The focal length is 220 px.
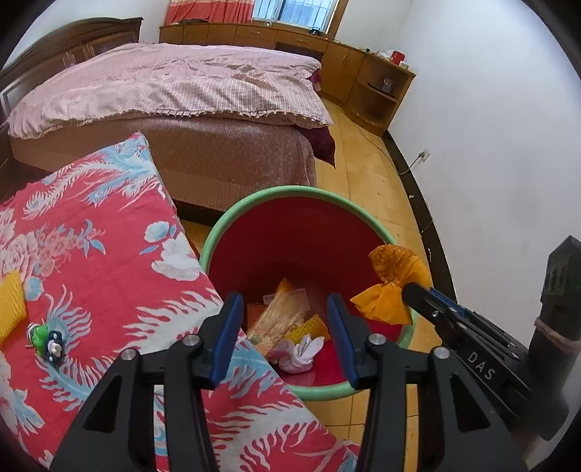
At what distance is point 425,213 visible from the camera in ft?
3.894

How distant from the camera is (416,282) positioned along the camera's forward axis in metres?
0.154

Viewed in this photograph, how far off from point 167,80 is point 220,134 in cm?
36.9

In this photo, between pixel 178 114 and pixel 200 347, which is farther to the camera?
pixel 178 114

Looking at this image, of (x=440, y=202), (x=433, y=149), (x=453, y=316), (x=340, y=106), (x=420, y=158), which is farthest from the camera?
(x=340, y=106)

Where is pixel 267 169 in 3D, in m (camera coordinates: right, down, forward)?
(-0.056, -0.199, 0.605)

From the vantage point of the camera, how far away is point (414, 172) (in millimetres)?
1377

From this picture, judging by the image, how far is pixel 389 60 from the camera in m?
1.639

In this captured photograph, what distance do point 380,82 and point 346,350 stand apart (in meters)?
2.557

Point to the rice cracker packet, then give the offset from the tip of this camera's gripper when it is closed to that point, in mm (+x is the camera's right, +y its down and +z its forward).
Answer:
[280, 319], offset (-14, 109, 256)

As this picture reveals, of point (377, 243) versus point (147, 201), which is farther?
point (377, 243)

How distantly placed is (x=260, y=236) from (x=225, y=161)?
0.381 m

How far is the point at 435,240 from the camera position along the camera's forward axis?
1.052 m

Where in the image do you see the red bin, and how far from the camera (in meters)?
(269,239), 0.321 meters

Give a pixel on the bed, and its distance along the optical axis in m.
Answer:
[174, 87], 0.518 m

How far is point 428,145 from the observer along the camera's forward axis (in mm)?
1230

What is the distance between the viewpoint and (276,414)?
115mm

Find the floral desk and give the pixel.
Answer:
[91,254]

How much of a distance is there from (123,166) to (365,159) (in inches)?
65.13

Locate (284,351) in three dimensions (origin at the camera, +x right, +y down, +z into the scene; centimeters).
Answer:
(-0.6, 18.3, 33.7)

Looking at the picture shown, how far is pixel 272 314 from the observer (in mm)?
389
